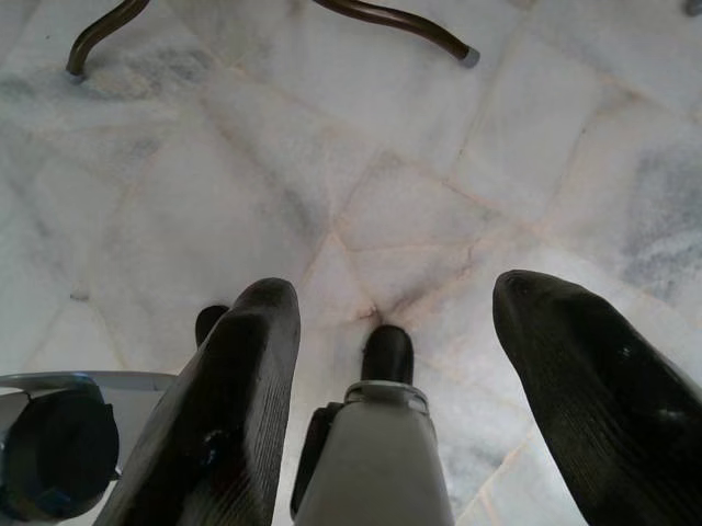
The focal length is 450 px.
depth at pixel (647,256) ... 62.3 centimeters
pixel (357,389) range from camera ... 32.9 centimeters
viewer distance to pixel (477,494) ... 60.8 centimeters
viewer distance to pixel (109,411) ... 34.3 centimeters
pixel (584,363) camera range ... 6.6 centimeters
